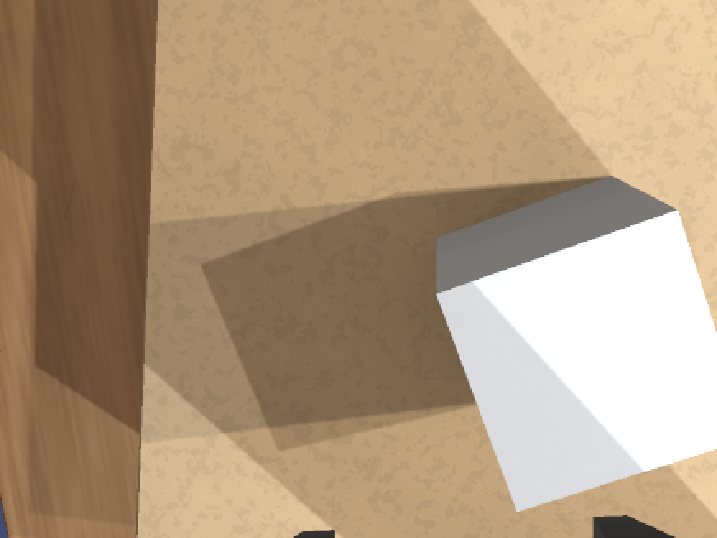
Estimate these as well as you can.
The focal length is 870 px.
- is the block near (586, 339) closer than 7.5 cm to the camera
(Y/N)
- N
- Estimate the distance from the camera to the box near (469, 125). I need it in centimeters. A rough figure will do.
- 24 cm
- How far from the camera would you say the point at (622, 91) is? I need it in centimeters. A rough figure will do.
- 23 cm
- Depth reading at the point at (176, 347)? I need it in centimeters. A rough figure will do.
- 26 cm
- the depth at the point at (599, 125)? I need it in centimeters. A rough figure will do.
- 23 cm
